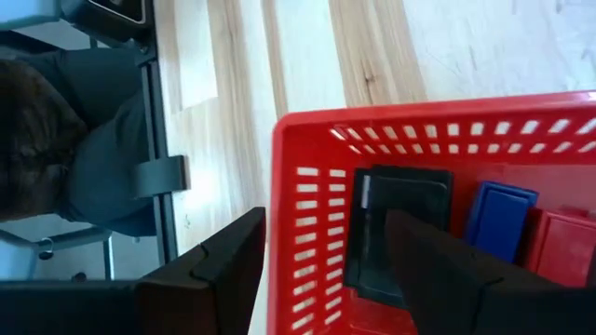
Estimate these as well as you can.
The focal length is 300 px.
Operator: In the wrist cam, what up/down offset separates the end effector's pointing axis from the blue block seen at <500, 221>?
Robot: 2 mm down
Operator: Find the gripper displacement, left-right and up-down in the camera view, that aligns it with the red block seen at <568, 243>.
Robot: 76 mm right; 1 mm down
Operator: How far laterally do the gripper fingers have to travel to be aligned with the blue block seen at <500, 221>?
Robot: 64 mm right
